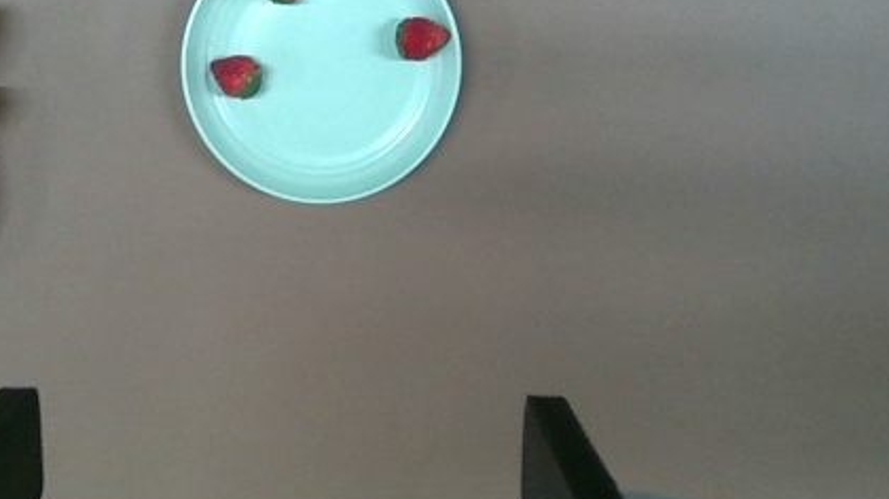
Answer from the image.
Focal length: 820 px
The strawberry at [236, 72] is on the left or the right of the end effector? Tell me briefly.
Left for the strawberry at [236, 72].

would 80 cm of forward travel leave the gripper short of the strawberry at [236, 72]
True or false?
false

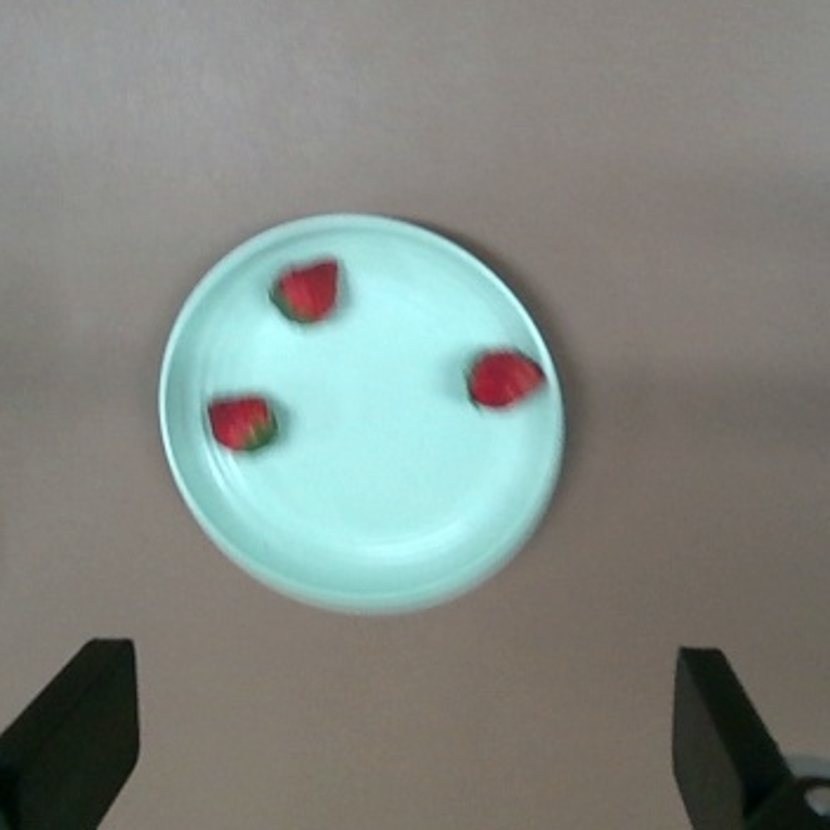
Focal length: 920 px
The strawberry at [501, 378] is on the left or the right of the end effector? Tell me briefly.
Right for the strawberry at [501, 378].

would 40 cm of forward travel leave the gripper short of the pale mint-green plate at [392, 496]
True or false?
false

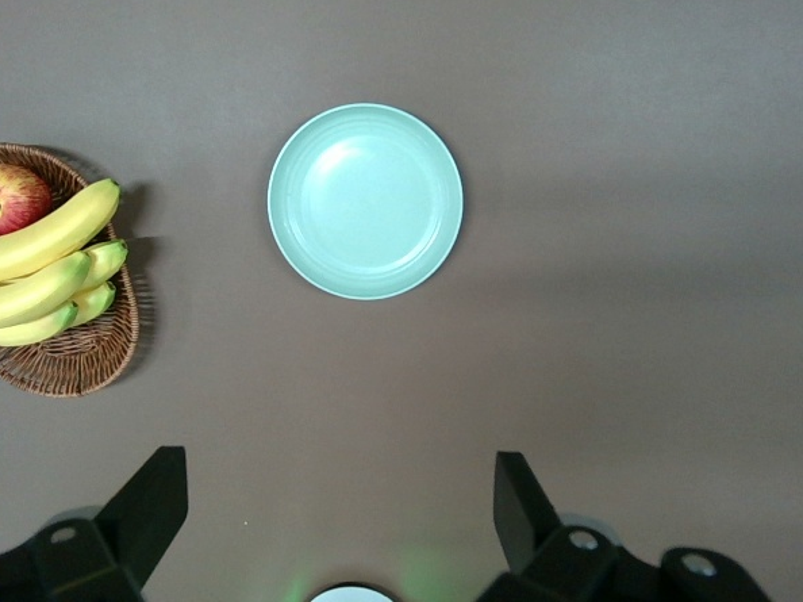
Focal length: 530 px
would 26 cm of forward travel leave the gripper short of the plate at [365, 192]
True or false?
true

